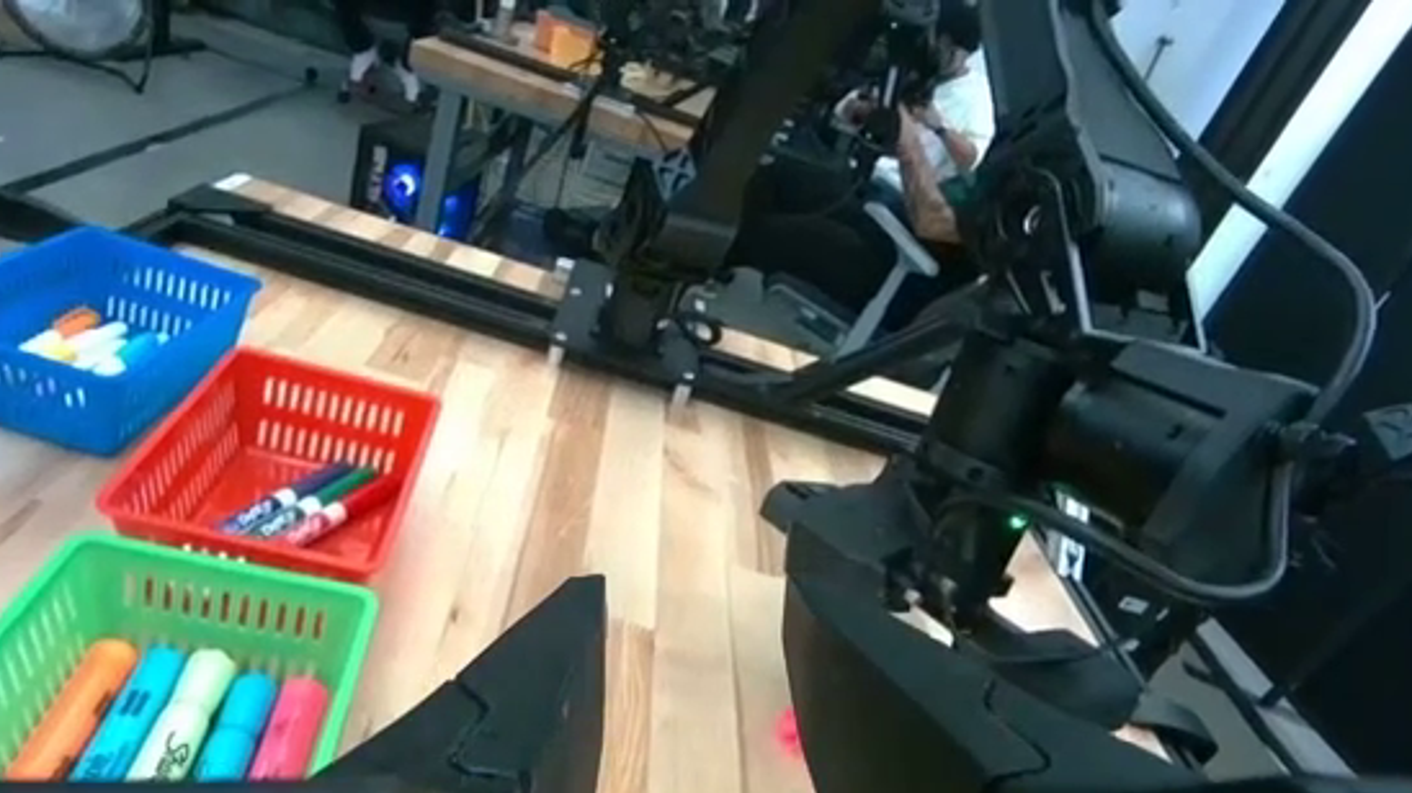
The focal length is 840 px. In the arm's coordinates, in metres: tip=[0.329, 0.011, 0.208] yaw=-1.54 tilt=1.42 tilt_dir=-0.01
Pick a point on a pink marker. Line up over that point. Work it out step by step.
Pink marker: at (302, 696)
Spot straight below the gripper: below the image
Gap right in the image ~ -0.091 m
Gap up in the image ~ 0.152 m
Image right, in the arm's axes = (cos(yaw), sin(yaw)) = (cos(-1.54), sin(-1.54)) = (0.031, -1.000)
Image up, in the arm's axes = (-sin(yaw), cos(yaw)) = (1.000, 0.031)
Move = gap right * image right + gap up * image up = -0.091 * (0.031, -1.000) + 0.152 * (1.000, 0.031) = (0.149, 0.096) m
New position = tip + move = (0.329, 0.011) + (0.149, 0.096) = (0.478, 0.107) m
Distance to move = sqrt(0.149**2 + 0.096**2) = 0.177 m
Lined up already (within 0.02 m)? 0.177 >= 0.02, so no
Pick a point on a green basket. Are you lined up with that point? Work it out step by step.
Green basket: at (132, 590)
Spot straight below the gripper: below the image
Gap right in the image ~ -0.160 m
Gap up in the image ~ 0.165 m
Image right, in the arm's axes = (cos(yaw), sin(yaw)) = (cos(-1.54), sin(-1.54)) = (0.031, -1.000)
Image up, in the arm's axes = (-sin(yaw), cos(yaw)) = (1.000, 0.031)
Move = gap right * image right + gap up * image up = -0.160 * (0.031, -1.000) + 0.165 * (1.000, 0.031) = (0.160, 0.165) m
New position = tip + move = (0.329, 0.011) + (0.160, 0.165) = (0.489, 0.176) m
Distance to move = sqrt(0.160**2 + 0.165**2) = 0.230 m
Lined up (within 0.02 m)? 0.230 >= 0.02, so no
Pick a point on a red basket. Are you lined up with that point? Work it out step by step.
Red basket: at (279, 415)
Spot straight below the gripper: below the image
Gap right in the image ~ -0.164 m
Gap up in the image ~ 0.327 m
Image right, in the arm's axes = (cos(yaw), sin(yaw)) = (cos(-1.54), sin(-1.54)) = (0.031, -1.000)
Image up, in the arm's axes = (-sin(yaw), cos(yaw)) = (1.000, 0.031)
Move = gap right * image right + gap up * image up = -0.164 * (0.031, -1.000) + 0.327 * (1.000, 0.031) = (0.322, 0.174) m
New position = tip + move = (0.329, 0.011) + (0.322, 0.174) = (0.651, 0.185) m
Distance to move = sqrt(0.322**2 + 0.174**2) = 0.366 m
Lined up (within 0.02 m)? 0.366 >= 0.02, so no
